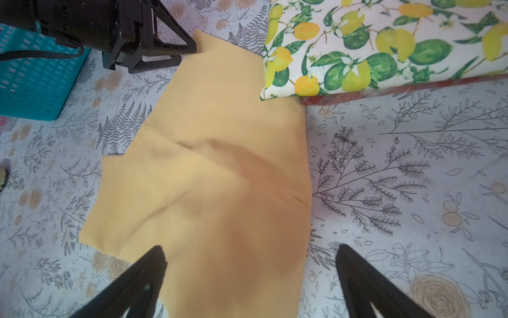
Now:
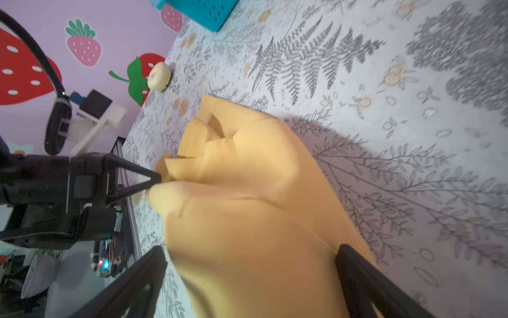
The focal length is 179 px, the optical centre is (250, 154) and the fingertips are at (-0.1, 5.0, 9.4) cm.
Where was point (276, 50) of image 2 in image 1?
[112, 125]
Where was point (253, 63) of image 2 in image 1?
[97, 138]
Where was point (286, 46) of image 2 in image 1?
[118, 121]
